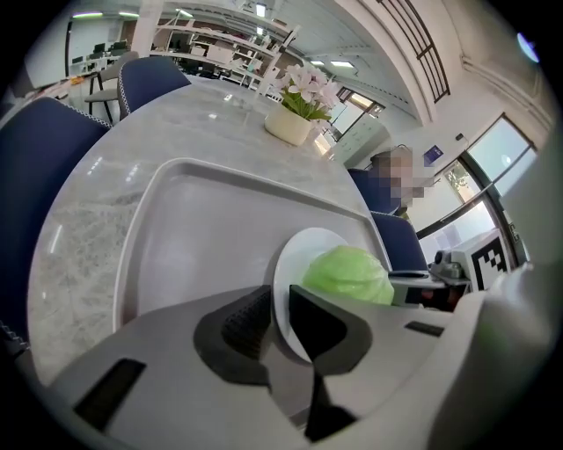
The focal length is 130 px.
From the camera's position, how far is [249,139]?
250 mm

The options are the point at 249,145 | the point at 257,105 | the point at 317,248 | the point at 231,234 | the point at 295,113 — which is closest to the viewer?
the point at 231,234

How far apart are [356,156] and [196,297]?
14.041 feet

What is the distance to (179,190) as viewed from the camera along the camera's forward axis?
0.11m

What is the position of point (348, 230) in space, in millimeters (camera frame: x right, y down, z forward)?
(130, 14, 236)

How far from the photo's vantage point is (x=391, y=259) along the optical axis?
0.34 metres

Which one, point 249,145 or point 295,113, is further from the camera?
point 295,113

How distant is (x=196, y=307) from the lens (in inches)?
3.19

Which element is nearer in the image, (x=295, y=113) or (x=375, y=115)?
(x=295, y=113)

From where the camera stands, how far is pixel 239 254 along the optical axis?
0.12m

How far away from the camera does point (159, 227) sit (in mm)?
91

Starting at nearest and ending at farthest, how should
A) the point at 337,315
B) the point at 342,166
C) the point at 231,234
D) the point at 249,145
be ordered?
the point at 337,315, the point at 231,234, the point at 249,145, the point at 342,166

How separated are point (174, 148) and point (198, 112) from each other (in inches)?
6.26

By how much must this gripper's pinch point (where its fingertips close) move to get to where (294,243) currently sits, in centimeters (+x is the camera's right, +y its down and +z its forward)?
(0.7, -3.2, 3.1)

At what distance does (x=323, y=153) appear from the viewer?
0.46 m

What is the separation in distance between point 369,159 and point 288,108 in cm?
396.4

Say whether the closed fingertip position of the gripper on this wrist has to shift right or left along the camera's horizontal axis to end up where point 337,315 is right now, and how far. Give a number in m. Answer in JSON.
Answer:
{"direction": "right", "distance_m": 0.022}

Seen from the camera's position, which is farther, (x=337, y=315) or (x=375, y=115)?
(x=375, y=115)

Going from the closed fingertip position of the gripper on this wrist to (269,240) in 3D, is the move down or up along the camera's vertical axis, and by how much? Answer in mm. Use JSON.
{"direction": "up", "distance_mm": 35}

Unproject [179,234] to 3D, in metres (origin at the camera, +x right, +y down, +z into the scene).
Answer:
(-0.087, 0.009, 0.099)

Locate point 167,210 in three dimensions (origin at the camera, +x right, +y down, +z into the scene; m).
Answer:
(-0.103, -0.012, 0.100)

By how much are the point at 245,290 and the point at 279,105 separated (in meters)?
0.39

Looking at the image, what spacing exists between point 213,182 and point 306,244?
0.415 ft

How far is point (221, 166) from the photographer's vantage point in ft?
0.44

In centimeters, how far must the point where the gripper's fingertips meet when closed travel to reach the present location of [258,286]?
2.8

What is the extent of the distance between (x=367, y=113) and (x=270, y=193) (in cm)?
466.6

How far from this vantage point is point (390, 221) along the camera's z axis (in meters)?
0.41
